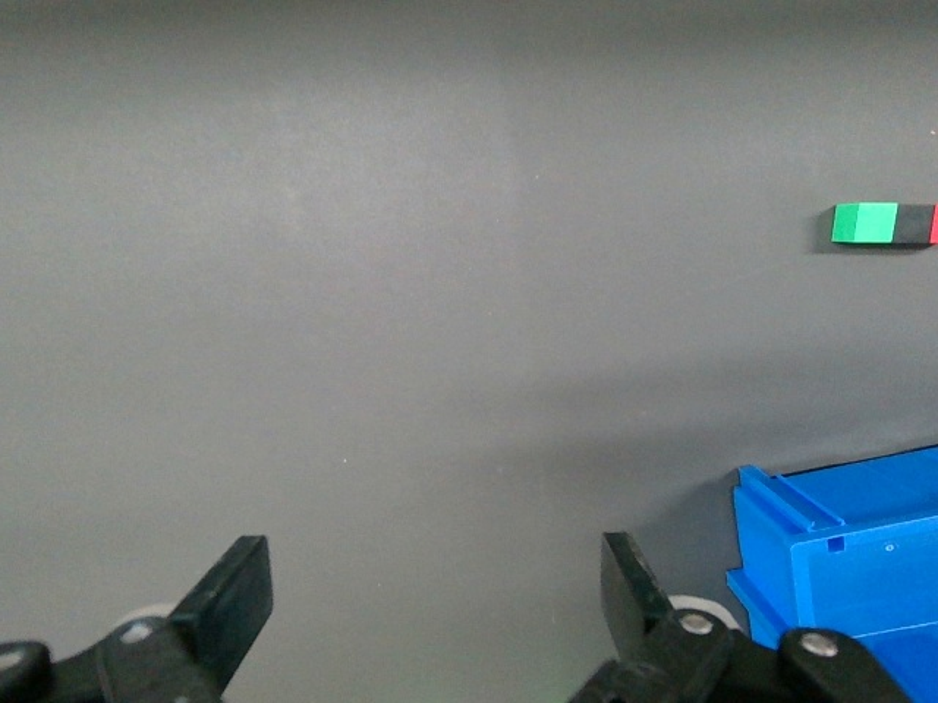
Input: how far away is the blue bin at pixel <836, 541> from the camera in this shot
Report lengths in centimetres. Digits only.
Output: 43.7
Input: distance left right from fingers to the blue bin at pixel <836, 541> (centimetres)? Digits only. Use signs: + is right.
Output: +29.1
